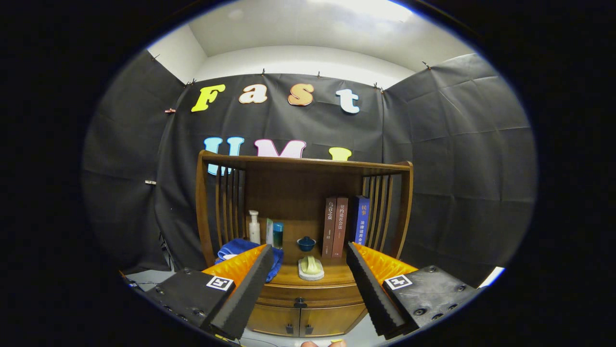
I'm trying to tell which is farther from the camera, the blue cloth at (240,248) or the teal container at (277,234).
teal container

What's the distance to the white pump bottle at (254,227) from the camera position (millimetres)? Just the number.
546

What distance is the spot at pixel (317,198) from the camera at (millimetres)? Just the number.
680

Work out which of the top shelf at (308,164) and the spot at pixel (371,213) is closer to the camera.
top shelf at (308,164)

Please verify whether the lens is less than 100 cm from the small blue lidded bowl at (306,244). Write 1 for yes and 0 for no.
1

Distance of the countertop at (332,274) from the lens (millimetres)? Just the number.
403

